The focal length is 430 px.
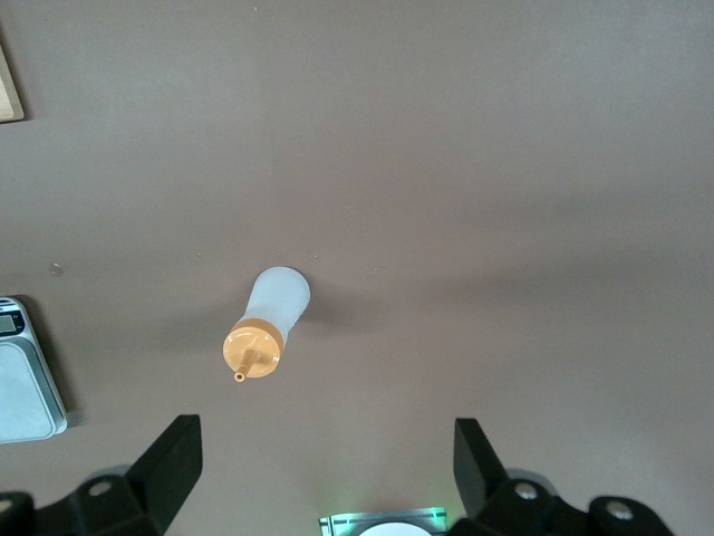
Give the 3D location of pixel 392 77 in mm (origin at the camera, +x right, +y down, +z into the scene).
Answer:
(35, -210, 469)

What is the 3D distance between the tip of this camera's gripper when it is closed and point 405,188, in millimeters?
380

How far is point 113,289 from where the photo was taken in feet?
1.799

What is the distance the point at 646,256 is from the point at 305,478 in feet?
1.822

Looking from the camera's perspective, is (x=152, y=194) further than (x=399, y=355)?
No

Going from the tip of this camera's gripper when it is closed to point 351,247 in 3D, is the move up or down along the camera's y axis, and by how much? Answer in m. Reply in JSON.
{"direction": "up", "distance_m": 0.087}

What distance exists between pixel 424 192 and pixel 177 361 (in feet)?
1.287

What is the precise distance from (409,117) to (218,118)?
8.48 inches

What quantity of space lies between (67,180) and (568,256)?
2.000 feet

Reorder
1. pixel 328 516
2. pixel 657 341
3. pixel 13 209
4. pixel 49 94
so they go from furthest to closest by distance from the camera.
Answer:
pixel 328 516 → pixel 657 341 → pixel 13 209 → pixel 49 94

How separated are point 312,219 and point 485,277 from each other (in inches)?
8.87

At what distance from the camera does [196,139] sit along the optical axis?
0.491 m

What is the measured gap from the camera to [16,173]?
504 mm

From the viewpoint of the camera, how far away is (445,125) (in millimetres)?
484

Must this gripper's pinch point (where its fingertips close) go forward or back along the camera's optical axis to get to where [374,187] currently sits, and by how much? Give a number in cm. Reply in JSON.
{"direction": "forward", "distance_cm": 34.2}

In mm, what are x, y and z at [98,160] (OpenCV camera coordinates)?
(-304, -128, 499)

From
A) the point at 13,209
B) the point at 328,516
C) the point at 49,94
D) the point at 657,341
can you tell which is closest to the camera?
the point at 49,94

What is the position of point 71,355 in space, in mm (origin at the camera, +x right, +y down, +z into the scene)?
(-389, 116, 578)

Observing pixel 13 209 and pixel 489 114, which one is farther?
pixel 13 209

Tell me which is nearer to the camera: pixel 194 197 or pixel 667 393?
pixel 194 197

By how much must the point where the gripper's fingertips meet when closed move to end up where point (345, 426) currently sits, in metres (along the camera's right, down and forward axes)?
(-0.010, 0.161, 0.445)

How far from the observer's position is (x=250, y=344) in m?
0.393

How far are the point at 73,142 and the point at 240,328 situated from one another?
315mm

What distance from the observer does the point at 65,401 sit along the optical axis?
0.600 meters

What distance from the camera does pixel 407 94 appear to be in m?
0.474

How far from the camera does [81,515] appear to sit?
96mm

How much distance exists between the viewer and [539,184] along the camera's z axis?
0.503m
